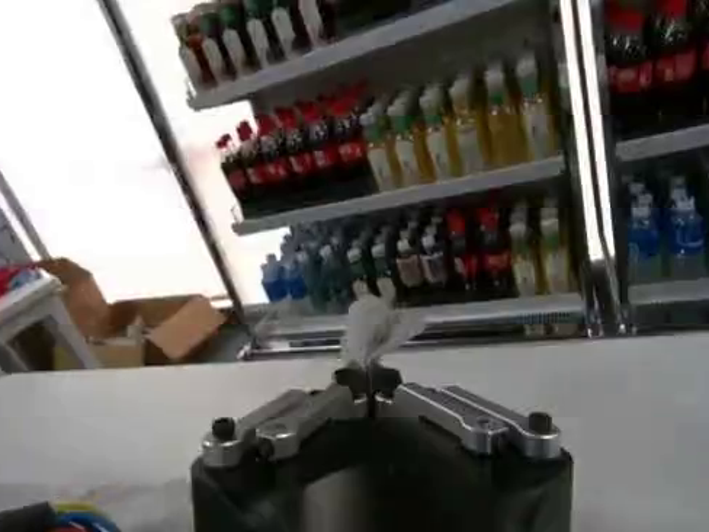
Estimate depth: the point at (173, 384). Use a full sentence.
The image puts the point at (173, 384) at a depth of 0.54 m.

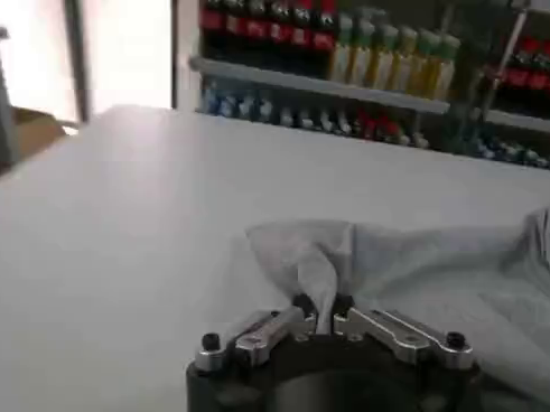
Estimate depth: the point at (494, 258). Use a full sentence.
The image puts the point at (494, 258) at a depth of 0.25 m.

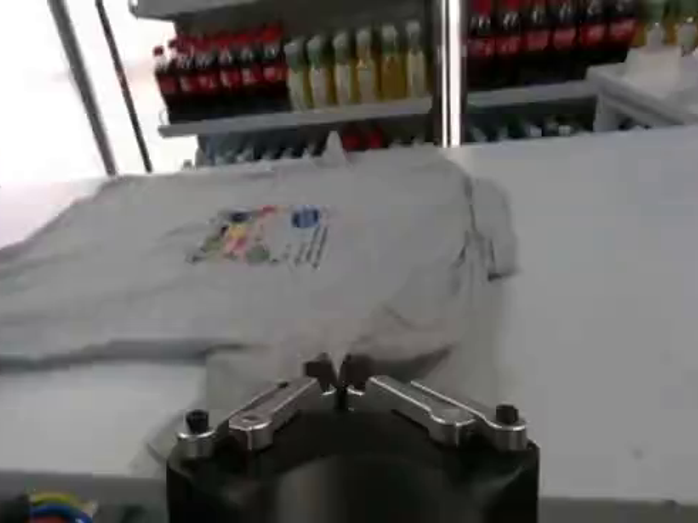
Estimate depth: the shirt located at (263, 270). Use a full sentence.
The image puts the shirt located at (263, 270) at a depth of 0.44 m.

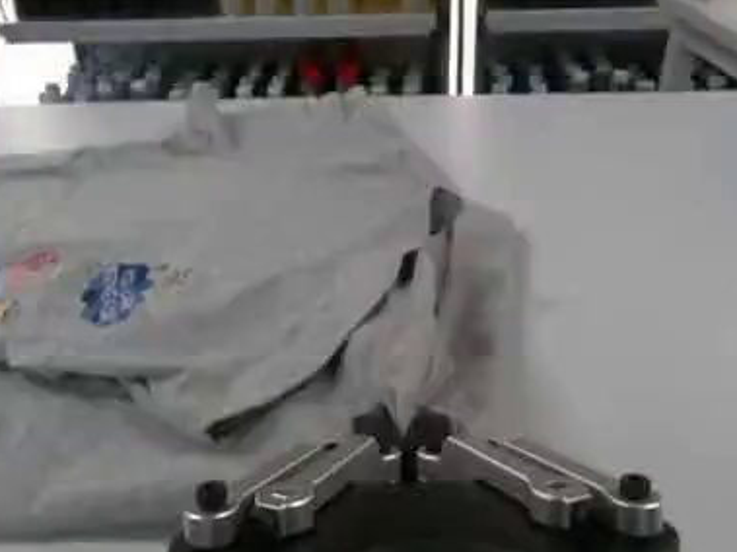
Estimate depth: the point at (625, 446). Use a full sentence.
The image puts the point at (625, 446) at a depth of 0.24 m.

